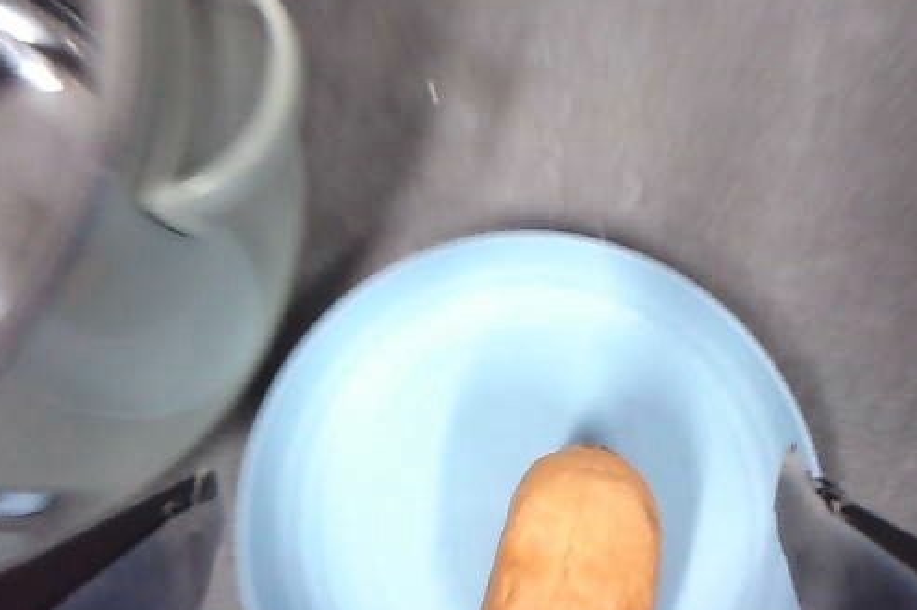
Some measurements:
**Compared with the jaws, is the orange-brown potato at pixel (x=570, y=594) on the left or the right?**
right

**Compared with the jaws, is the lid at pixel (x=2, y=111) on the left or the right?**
left

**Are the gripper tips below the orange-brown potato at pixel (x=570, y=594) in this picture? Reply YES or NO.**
NO.

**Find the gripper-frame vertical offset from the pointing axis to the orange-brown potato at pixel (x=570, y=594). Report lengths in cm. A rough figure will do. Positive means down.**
9

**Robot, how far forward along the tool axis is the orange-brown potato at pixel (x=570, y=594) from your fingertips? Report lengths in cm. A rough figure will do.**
8

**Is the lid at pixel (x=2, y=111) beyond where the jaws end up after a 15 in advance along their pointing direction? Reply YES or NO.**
NO.

